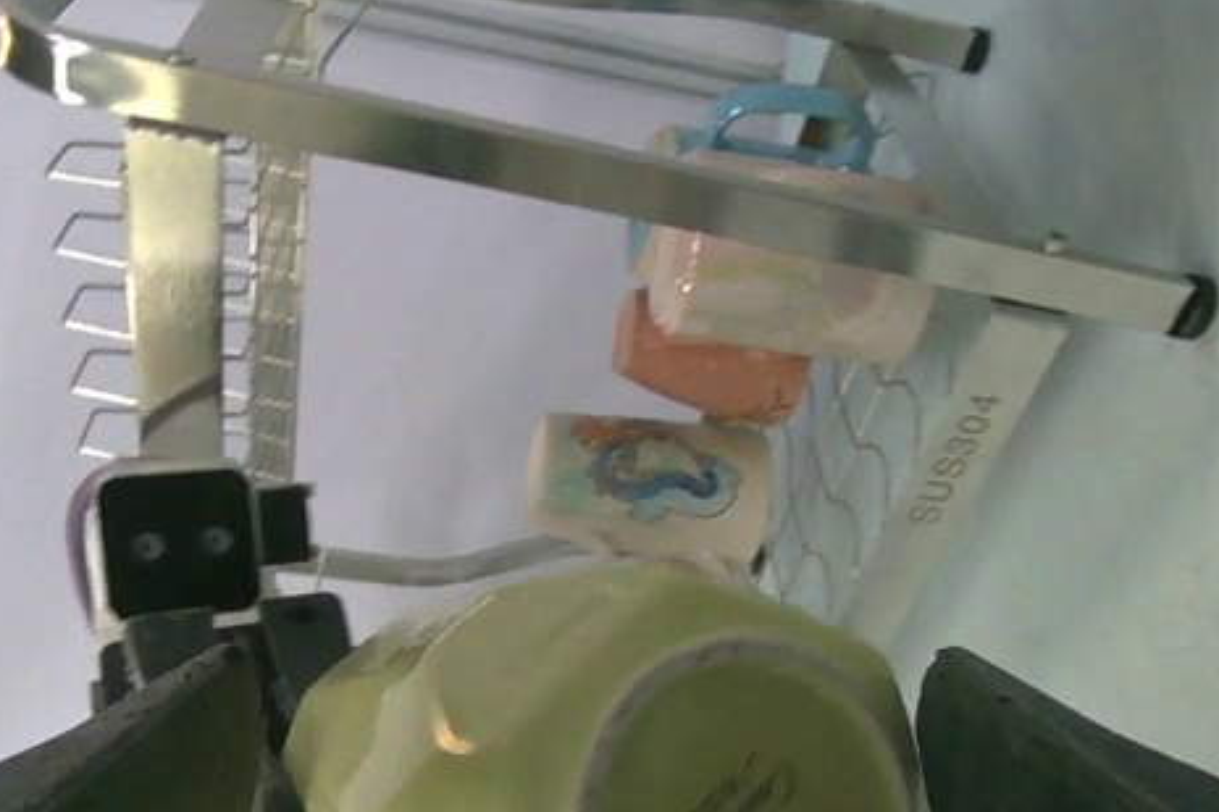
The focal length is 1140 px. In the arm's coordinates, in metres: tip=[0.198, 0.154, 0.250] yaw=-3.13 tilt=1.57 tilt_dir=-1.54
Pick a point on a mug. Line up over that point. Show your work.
Mug: pixel (602, 763)
Going straight down, the gripper lands at: (588, 669)
Gap right in the image ≈ 0.020 m
Gap up in the image ≈ -0.023 m
Image right, in the arm's axes = (cos(yaw), sin(yaw)) = (cos(-3.13), sin(-3.13)) = (-1.000, -0.012)
Image up, in the arm's axes = (-sin(yaw), cos(yaw)) = (0.012, -1.000)
Move = gap right · image right + gap up · image up = 0.020 · (-1.000, -0.012) + (-0.023) · (0.012, -1.000) = (-0.020, 0.023) m
Goal = tip + move = (0.198, 0.154) + (-0.020, 0.023) = (0.178, 0.177) m
Distance to move = √((-0.020)² + 0.023²) = 0.030 m
Lined up already (within 0.02 m)? 0.030 ≥ 0.02, so no
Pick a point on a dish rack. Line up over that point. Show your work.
Dish rack: pixel (232, 114)
Going straight down, the gripper lands at: (588, 669)
Gap right in the image ≈ -0.085 m
Gap up in the image ≈ 0.234 m
Image right, in the arm's axes = (cos(yaw), sin(yaw)) = (cos(-3.13), sin(-3.13)) = (-1.000, -0.012)
Image up, in the arm's axes = (-sin(yaw), cos(yaw)) = (0.012, -1.000)
Move = gap right · image right + gap up · image up = -0.085 · (-1.000, -0.012) + 0.234 · (0.012, -1.000) = (0.088, -0.233) m
Goal = tip + move = (0.198, 0.154) + (0.088, -0.233) = (0.286, -0.079) m
Distance to move = √(0.088² + (-0.233)²) = 0.249 m
Lined up already (within 0.02 m)? 0.249 ≥ 0.02, so no
